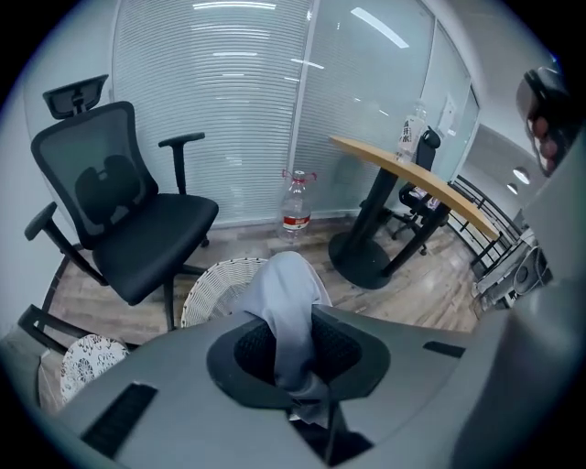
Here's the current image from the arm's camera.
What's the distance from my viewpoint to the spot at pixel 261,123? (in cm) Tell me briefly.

Around 66.7 cm.

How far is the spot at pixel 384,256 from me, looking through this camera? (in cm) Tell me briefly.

The depth is 110.7 cm.

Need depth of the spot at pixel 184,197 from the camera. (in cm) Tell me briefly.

The spot at pixel 184,197 sits about 54.3 cm away.

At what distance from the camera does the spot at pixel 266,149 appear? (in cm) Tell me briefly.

Around 79.1 cm.

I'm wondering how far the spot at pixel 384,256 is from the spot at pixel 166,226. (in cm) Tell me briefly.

Somewhere around 147.6 cm.

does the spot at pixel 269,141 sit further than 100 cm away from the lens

No.

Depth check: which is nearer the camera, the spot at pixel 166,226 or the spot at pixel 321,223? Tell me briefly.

The spot at pixel 166,226, by the look of it.

